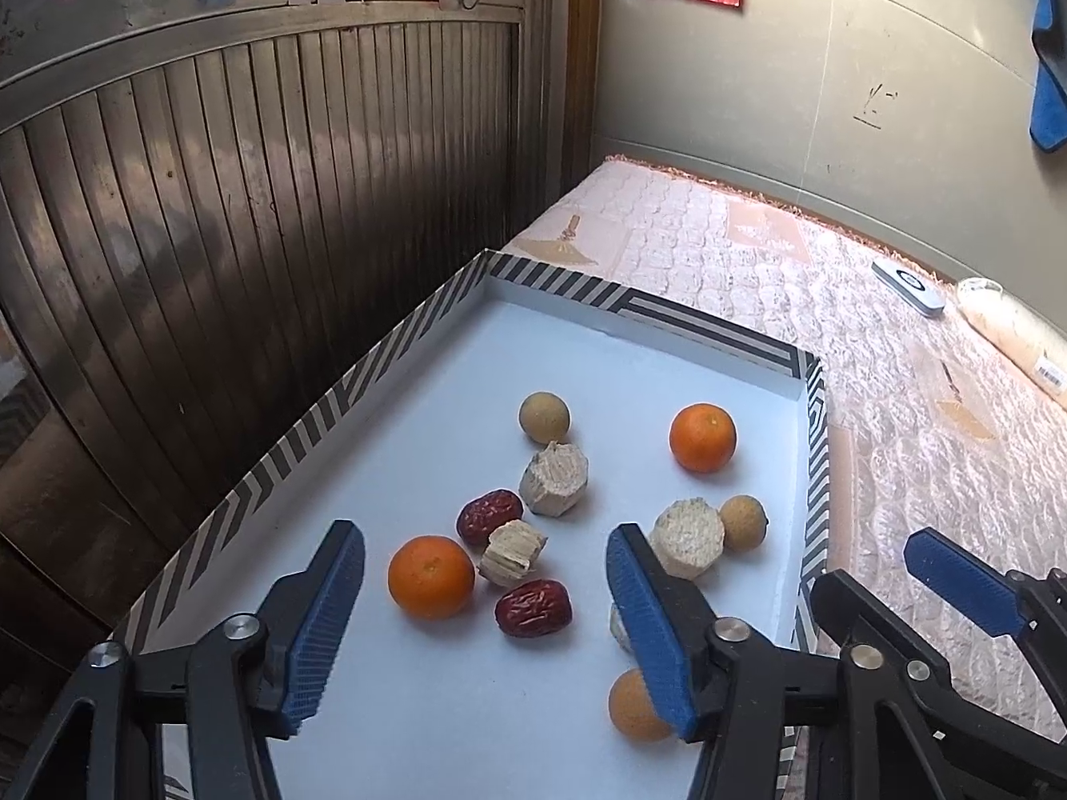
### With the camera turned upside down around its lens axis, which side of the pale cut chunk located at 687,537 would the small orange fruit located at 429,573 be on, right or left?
right

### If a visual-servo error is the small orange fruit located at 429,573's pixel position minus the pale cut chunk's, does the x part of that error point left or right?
left

